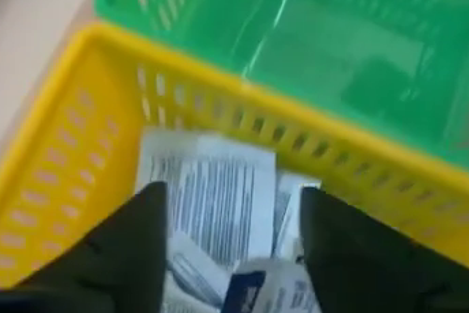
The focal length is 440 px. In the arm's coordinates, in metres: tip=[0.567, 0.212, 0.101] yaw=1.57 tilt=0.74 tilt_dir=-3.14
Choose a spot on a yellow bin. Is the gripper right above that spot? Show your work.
Yellow bin: pixel (216, 198)
Where the gripper would land: (230, 231)
Gap right in the picture ≈ -0.005 m
Gap up in the picture ≈ 0.011 m
Picture right, in the arm's axes = (cos(yaw), sin(yaw)) = (cos(1.57), sin(1.57)) = (0.001, 1.000)
Picture up, in the arm's axes = (-sin(yaw), cos(yaw)) = (-1.000, 0.001)
Move = gap right · picture right + gap up · picture up = -0.005 · (0.001, 1.000) + 0.011 · (-1.000, 0.001) = (-0.011, -0.005) m
New position = tip + move = (0.567, 0.212) + (-0.011, -0.005) = (0.556, 0.207) m
Distance to move = √((-0.011)² + (-0.005)²) = 0.012 m
Lined up (within 0.02 m)? 0.012 < 0.02, so yes
